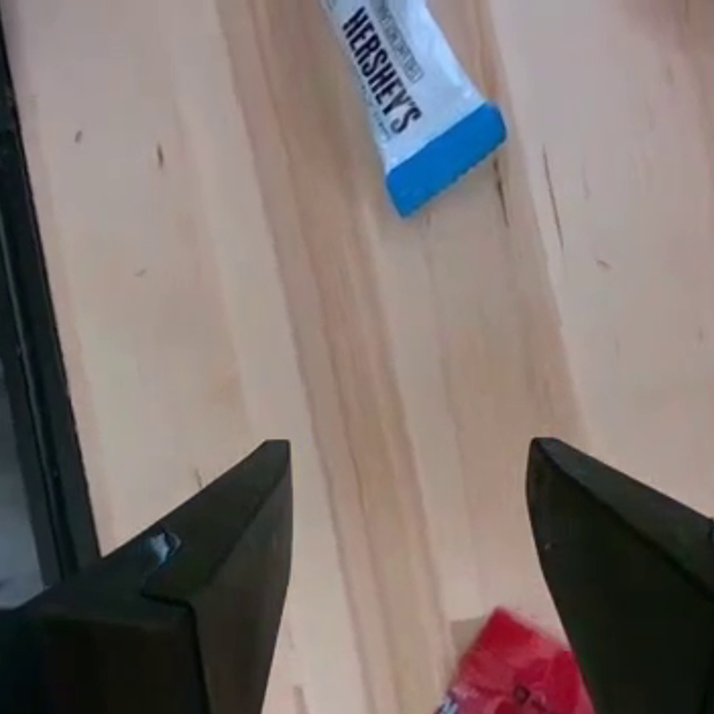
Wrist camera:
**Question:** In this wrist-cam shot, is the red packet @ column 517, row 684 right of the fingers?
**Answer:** yes

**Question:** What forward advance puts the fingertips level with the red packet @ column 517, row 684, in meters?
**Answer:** Counting only the direction the gripper points, the red packet @ column 517, row 684 is ahead of the jaw tips by 0.033 m.

